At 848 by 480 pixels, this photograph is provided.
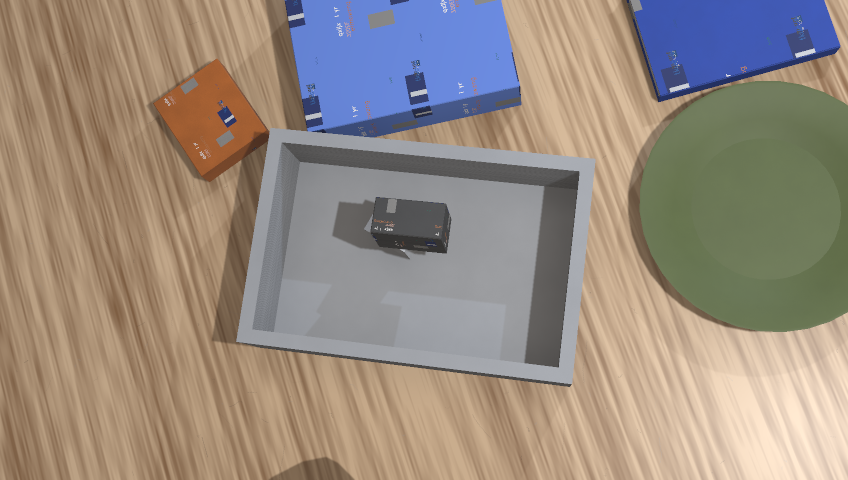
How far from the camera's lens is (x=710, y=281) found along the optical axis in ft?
3.01

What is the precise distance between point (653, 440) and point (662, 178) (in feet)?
0.80

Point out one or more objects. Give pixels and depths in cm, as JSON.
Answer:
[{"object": "plate", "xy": [753, 205], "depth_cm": 93.4}]

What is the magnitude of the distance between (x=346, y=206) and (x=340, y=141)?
86 mm

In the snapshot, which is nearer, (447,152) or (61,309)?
(447,152)

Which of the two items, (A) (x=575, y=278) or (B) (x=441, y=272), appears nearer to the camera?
(A) (x=575, y=278)

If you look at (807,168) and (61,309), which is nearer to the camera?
(807,168)

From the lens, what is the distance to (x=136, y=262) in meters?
1.00

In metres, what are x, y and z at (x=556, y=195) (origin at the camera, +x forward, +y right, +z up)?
(0.958, 0.127, 0.043)

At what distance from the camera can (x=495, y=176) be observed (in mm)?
948

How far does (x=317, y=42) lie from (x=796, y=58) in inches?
17.85

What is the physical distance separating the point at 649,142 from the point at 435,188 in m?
0.21

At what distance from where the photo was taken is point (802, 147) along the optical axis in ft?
3.08

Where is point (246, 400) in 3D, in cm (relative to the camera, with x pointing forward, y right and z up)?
(96.1, -17.1, -15.5)

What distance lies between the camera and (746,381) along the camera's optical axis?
91.1 cm

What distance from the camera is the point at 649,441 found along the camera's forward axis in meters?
0.91

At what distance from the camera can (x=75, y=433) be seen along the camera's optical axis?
3.200 ft

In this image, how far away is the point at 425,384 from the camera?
944mm
